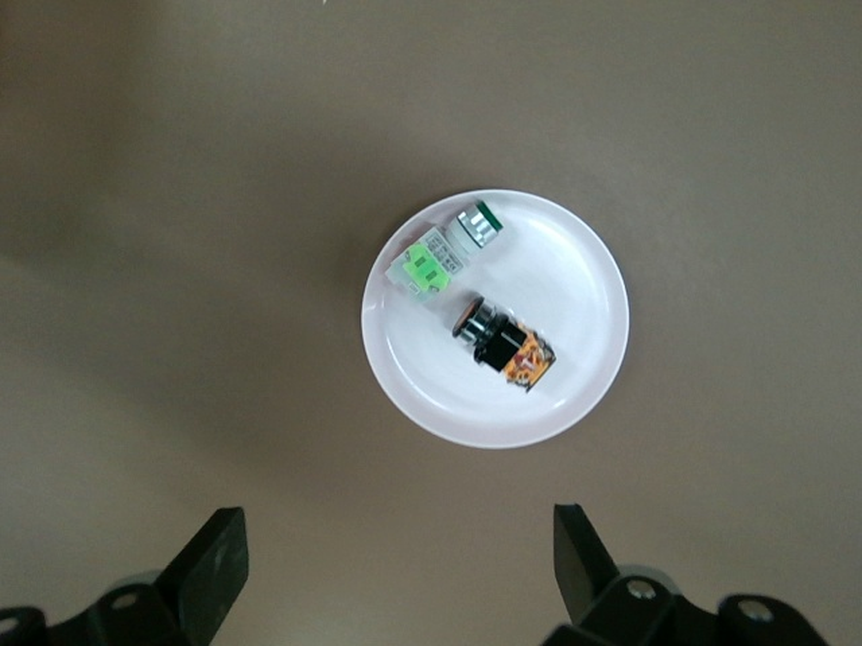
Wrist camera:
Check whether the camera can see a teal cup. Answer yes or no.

no

Where in the image do you see the plate, and how far from the camera (in inches)?

x=573, y=390, 15 in

